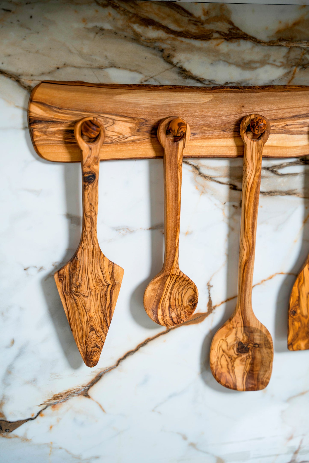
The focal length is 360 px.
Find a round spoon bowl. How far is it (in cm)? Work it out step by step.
Position in the image: (241, 355)
Opposite edges: (236, 315), (247, 390)
Apparent span = √((247 - 236)² + (390 - 315)²) = 76 px
True span ≈ 8.8 cm
Distance from the camera = focal length · true span / apparent span = 360 · 8.8 / 76 = 41.7 cm
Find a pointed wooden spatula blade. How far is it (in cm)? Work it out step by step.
Position in the image: (90, 261)
Opposite edges: (90, 365), (92, 117)
Apparent span = √((92 - 90)² + (365 - 117)²) = 248 px
True span ≈ 25.3 cm
Distance from the camera = focal length · true span / apparent span = 360 · 25.3 / 248 = 36.7 cm
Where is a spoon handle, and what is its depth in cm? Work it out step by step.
Position in the image: (249, 207)
Opposite edges: (244, 320), (255, 114)
Apparent span = √((255 - 244)² + (320 - 114)²) = 206 px
True span ≈ 22.1 cm
Distance from the camera = focal length · true span / apparent span = 360 · 22.1 / 206 = 38.6 cm
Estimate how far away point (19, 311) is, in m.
0.386
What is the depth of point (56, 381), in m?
0.401
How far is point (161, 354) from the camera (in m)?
0.421
